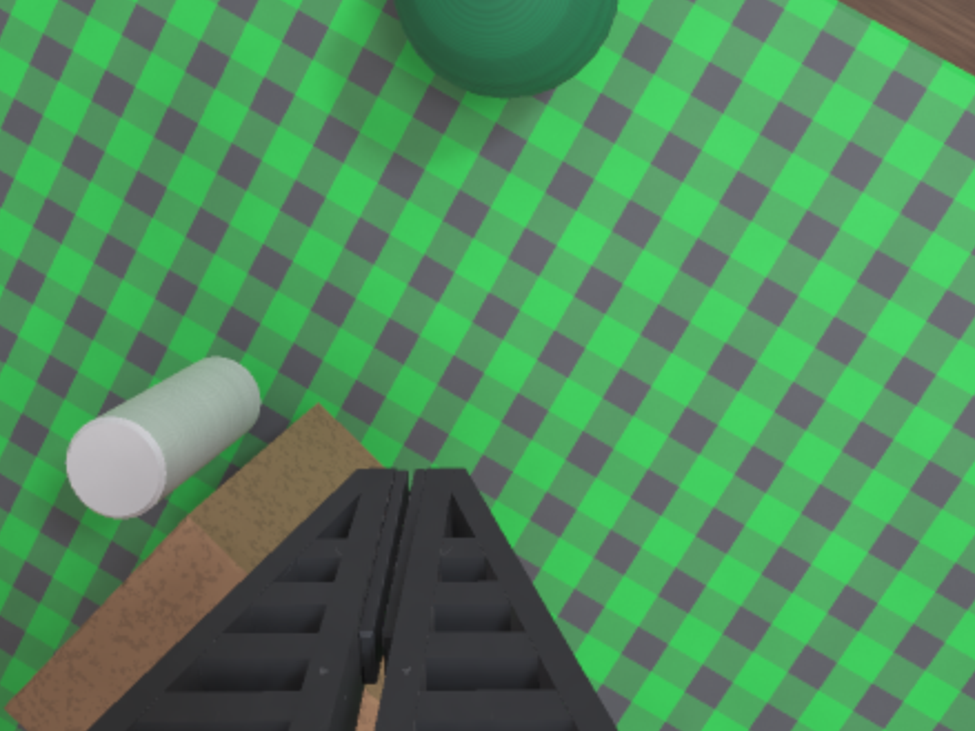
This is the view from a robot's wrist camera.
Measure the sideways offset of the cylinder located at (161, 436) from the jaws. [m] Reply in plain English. The TCP must translate sideways to align with the cylinder located at (161, 436), by 0.079m left.
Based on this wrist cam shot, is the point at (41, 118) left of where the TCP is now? Yes.
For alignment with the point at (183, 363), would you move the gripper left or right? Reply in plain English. Relative to the gripper, the point at (183, 363) is on the left.
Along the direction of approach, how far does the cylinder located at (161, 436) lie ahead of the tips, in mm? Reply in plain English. Ignoring sideways offset, the cylinder located at (161, 436) is ahead of the fingertips along the gripper's pointing direction by 116mm.
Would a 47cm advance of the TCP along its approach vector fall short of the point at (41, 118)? No.
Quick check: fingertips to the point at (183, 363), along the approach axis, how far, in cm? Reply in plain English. Ignoring sideways offset, the point at (183, 363) is ahead of the fingertips along the gripper's pointing direction by 17.4cm.
